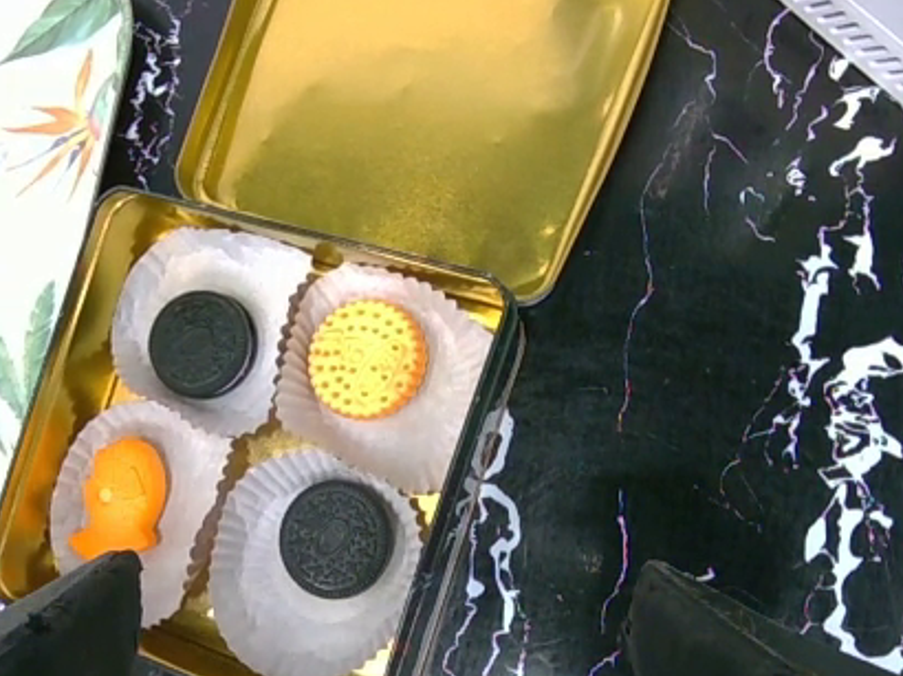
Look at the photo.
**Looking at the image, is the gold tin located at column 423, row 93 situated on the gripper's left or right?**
right

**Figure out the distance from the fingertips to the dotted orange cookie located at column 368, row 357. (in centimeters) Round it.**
20 centimeters

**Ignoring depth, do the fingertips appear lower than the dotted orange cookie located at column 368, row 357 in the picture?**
yes

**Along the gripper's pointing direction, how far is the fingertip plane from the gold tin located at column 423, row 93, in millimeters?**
269 millimeters

